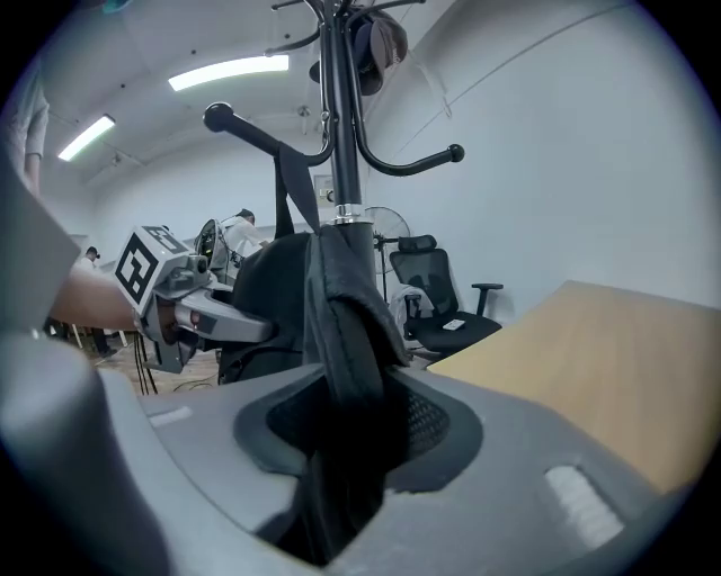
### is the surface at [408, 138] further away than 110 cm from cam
yes

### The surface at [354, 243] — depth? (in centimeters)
16.6 cm or so.

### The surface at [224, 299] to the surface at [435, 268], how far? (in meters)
~1.382 m

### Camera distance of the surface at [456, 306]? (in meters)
That's 1.233 m.

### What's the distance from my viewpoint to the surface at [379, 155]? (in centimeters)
Close to 202.3 cm.

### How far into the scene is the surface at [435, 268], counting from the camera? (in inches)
Somewhere near 51.9 in.

